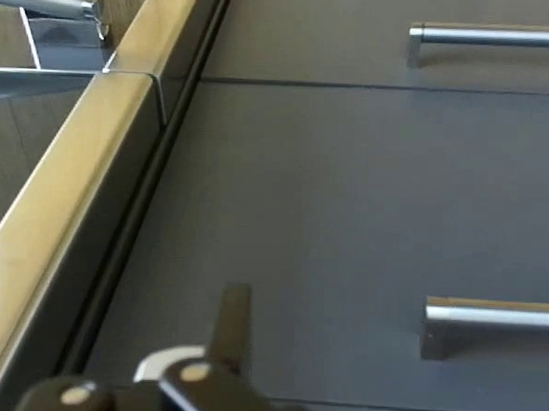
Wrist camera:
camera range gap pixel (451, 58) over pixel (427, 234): 17.1 cm
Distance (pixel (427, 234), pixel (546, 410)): 12.9 cm
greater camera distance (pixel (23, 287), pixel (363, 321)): pixel (363, 321)
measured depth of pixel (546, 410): 31.4 cm
